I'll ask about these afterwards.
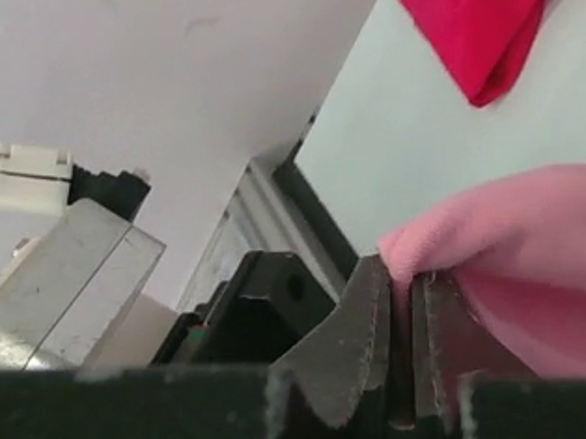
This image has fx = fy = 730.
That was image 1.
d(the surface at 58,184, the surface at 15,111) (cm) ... 58.0
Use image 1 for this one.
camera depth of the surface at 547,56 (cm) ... 46.7
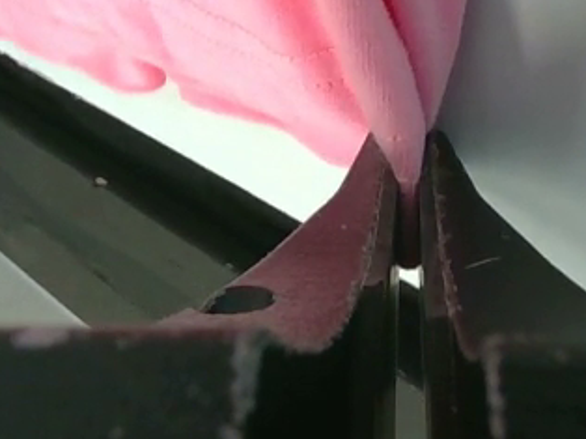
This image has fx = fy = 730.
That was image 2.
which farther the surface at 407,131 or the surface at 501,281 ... surface at 407,131
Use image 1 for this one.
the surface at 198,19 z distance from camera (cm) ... 72.5
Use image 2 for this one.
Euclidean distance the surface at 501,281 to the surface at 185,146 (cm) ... 17.9
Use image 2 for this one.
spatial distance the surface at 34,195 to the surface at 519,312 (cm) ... 32.1
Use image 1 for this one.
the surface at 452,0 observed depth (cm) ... 52.9
